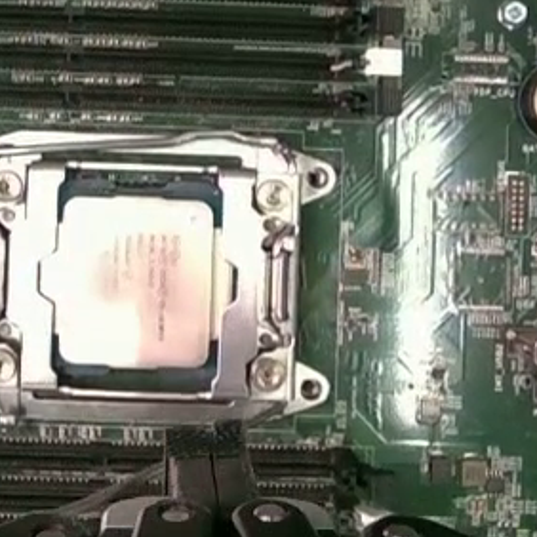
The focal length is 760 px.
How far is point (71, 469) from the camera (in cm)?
19.6
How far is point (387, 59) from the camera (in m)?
0.185
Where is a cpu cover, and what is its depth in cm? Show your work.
Position in the image: (278, 252)
Edge pixels: (131, 423), (141, 135)
Apparent size = sqrt((141 - 131)^2 + (423 - 135)^2) = 288 px
True size: about 7.5 cm
Distance from the camera = focal length * true size / apparent size = 760 * 7.5 / 288 = 19.8 cm
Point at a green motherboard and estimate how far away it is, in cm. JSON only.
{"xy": [471, 216], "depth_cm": 20.3}
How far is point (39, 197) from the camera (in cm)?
19.4
